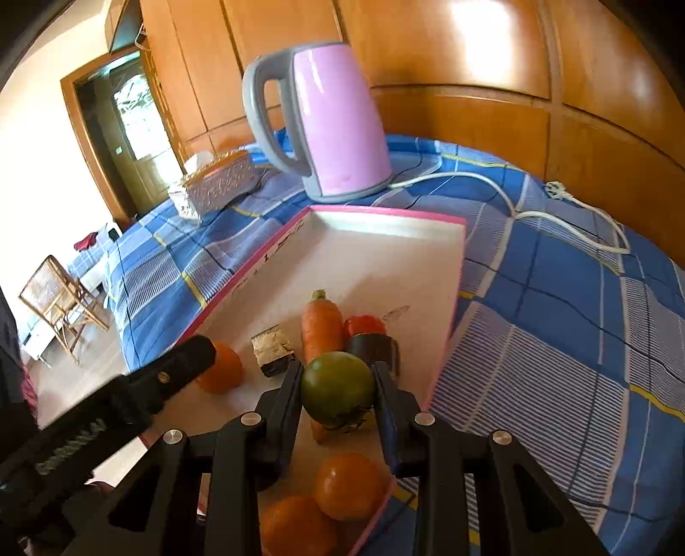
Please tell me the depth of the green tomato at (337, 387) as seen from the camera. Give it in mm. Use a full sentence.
The camera is separated from the green tomato at (337, 387) by 99 millimetres.
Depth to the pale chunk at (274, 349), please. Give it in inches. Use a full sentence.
The estimated depth of the pale chunk at (274, 349) from the camera is 6.6 inches.
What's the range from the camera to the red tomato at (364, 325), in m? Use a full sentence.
Looking through the camera, the red tomato at (364, 325) is about 0.173 metres away.
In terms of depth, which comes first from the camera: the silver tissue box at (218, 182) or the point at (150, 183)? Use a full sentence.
Of the silver tissue box at (218, 182) and the point at (150, 183), the camera is closer to the silver tissue box at (218, 182).
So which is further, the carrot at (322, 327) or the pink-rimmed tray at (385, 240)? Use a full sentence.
Of the carrot at (322, 327) and the pink-rimmed tray at (385, 240), the more distant from the viewpoint is the pink-rimmed tray.
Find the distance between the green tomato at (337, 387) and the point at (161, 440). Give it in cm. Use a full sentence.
The distance of the green tomato at (337, 387) from the point at (161, 440) is about 6.8 centimetres.
